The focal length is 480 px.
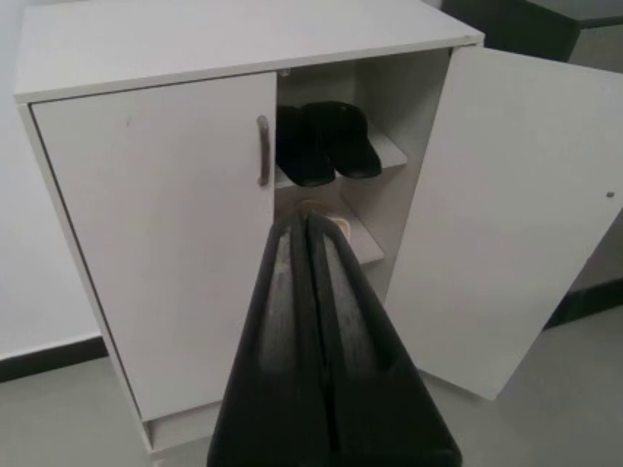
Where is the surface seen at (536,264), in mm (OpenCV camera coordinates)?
(322, 46, 722)

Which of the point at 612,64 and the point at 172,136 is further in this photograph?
the point at 612,64

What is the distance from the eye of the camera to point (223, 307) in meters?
0.699

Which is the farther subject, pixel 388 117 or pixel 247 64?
pixel 388 117

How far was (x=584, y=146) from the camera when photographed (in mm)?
600

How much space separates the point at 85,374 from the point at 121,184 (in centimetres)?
71.0

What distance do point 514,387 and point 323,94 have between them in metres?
0.825

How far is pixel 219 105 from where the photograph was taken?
1.611ft

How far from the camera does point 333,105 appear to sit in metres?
0.789

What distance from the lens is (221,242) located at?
2.014ft

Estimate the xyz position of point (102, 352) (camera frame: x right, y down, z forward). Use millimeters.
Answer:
(-476, 271, 1046)

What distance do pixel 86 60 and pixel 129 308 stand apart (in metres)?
0.315

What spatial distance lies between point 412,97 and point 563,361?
887 mm

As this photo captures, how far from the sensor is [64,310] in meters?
0.944

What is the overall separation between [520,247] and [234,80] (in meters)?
0.475

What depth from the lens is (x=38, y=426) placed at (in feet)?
3.073

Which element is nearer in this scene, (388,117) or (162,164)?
(162,164)

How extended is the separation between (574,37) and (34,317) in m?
1.027

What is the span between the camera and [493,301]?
2.592 ft

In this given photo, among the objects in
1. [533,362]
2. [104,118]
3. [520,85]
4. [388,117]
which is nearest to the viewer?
[104,118]

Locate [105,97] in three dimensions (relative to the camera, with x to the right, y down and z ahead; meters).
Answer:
(-0.192, -0.127, 0.433)

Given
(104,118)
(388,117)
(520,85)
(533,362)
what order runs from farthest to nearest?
(533,362)
(388,117)
(520,85)
(104,118)

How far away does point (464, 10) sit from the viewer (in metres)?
0.799
